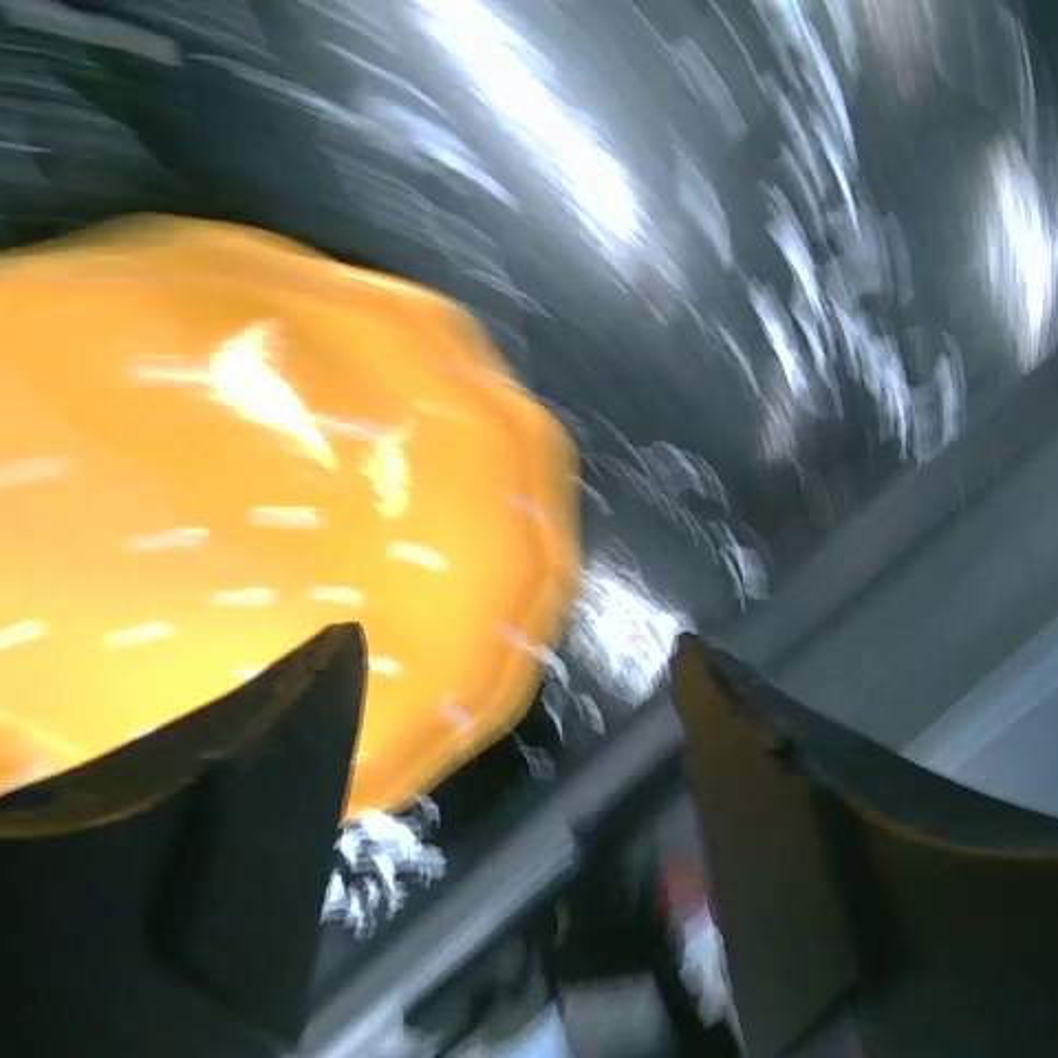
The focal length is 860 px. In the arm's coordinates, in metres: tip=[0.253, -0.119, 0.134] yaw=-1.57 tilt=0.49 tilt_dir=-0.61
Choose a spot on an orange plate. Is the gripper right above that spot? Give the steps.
Orange plate: at (146, 450)
Spot straight below the gripper: (405, 424)
Offset right in the image ~ -0.072 m
Offset up in the image ~ -0.002 m
Image right, in the arm's axes = (cos(yaw), sin(yaw)) = (cos(-1.57), sin(-1.57)) = (0.001, -1.000)
Image up, in the arm's axes = (-sin(yaw), cos(yaw)) = (1.000, 0.001)
Move = offset right * image right + offset up * image up = -0.072 * (0.001, -1.000) + (-0.002) * (1.000, 0.001) = (-0.002, 0.072) m
Target = tip + move = (0.253, -0.119) + (-0.002, 0.072) = (0.251, -0.047) m
Distance to move = sqrt((-0.002)**2 + 0.072**2) = 0.072 m
Lined up (within 0.02 m)? 0.072 >= 0.02, so no
